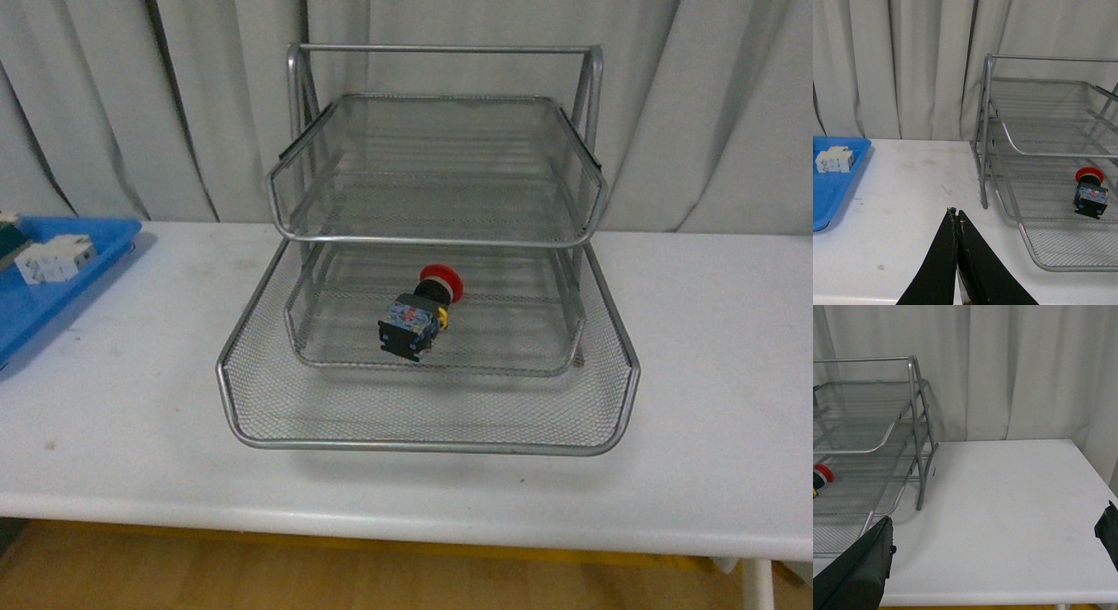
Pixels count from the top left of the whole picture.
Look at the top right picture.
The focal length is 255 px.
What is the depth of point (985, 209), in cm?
49.7
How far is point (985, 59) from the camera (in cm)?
50.3
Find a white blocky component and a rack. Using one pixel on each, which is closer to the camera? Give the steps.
White blocky component: at (834, 160), depth ≈ 58.4 cm
Rack: at (986, 133), depth ≈ 50.4 cm
Depths: 50.4 < 58.4
Answer: rack
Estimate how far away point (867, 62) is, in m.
0.618
